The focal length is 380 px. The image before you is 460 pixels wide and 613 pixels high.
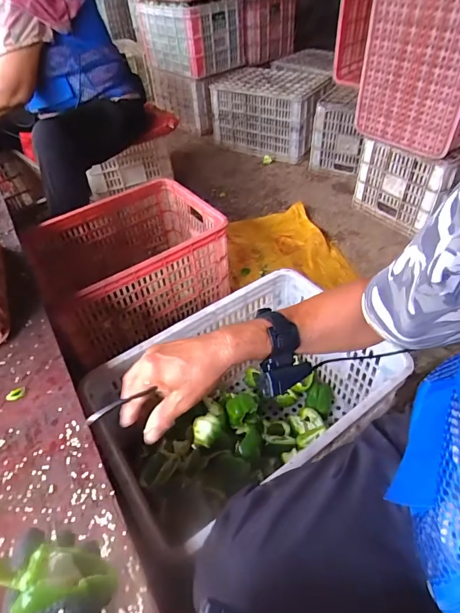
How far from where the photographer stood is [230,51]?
1.73 metres

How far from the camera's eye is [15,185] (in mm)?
1468

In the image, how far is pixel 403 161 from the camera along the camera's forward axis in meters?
1.20

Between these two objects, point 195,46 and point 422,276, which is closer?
point 422,276

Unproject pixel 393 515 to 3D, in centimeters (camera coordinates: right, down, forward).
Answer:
(17.0, 21.8, 39.4)

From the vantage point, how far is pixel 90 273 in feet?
4.06

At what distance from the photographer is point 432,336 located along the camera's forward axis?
38.4cm

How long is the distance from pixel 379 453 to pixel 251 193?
4.252ft

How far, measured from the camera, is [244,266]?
124.5 cm

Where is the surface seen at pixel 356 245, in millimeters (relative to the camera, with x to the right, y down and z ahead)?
(433, -211, 1298)

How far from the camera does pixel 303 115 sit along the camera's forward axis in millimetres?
1505

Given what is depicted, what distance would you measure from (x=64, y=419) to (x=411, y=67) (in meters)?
1.22

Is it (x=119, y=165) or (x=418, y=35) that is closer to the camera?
(x=418, y=35)

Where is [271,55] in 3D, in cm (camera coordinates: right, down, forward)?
(20.2, -121.4, 183.0)

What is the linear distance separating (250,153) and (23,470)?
1621 millimetres

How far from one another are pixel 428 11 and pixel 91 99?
953 millimetres

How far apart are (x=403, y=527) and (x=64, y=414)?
0.46m

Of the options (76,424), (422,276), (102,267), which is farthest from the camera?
(102,267)

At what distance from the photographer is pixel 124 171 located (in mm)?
1432

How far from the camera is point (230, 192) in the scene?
1578mm

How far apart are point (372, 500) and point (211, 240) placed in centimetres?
70.7

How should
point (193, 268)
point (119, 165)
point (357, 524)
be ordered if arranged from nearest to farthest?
point (357, 524)
point (193, 268)
point (119, 165)

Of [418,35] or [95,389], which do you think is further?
[418,35]
